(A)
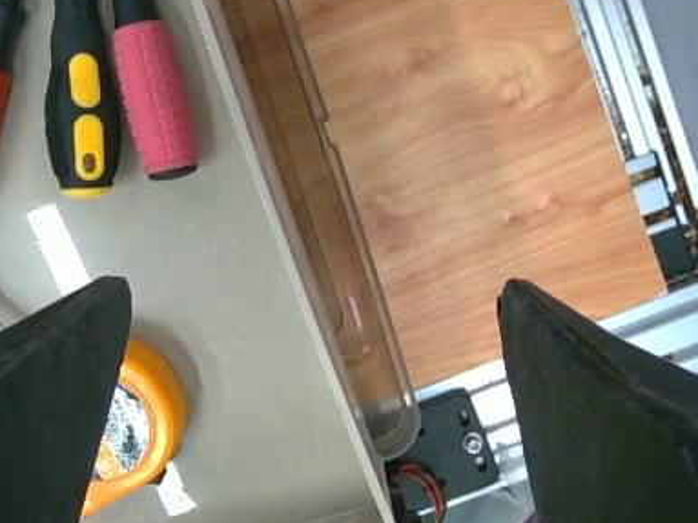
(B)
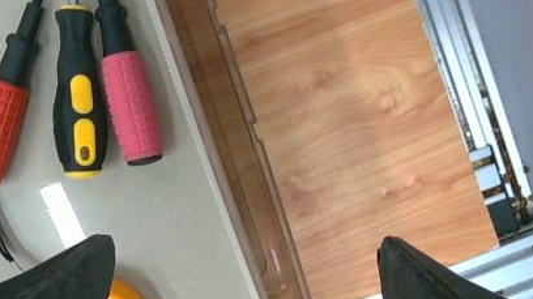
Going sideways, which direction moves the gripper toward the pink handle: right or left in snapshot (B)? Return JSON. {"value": "left"}
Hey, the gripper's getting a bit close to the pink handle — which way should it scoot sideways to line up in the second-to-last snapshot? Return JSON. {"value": "left"}
